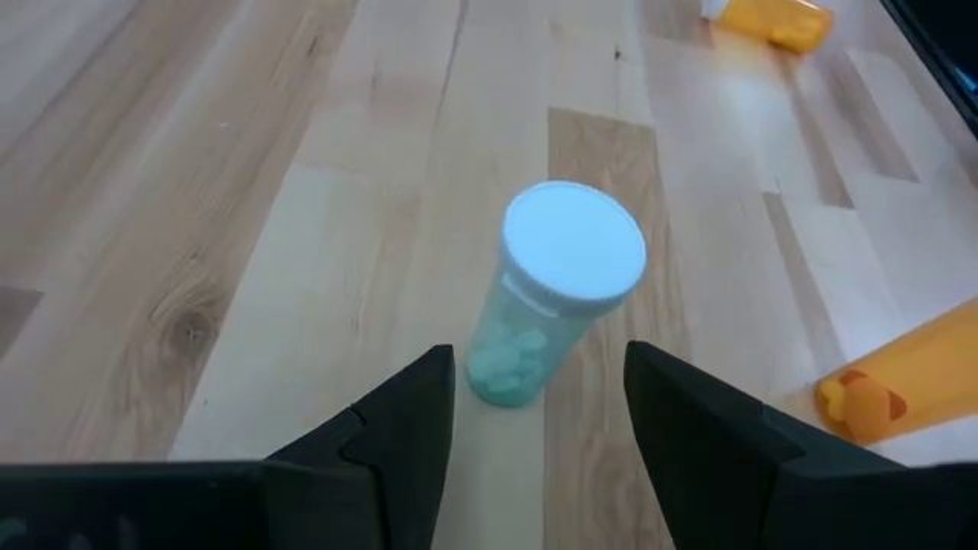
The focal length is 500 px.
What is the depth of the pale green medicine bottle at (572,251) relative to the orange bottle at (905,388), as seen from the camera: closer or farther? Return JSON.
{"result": "closer"}
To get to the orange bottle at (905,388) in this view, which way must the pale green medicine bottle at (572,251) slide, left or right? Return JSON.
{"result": "right"}
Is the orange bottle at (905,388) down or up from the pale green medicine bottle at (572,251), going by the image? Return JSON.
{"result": "down"}
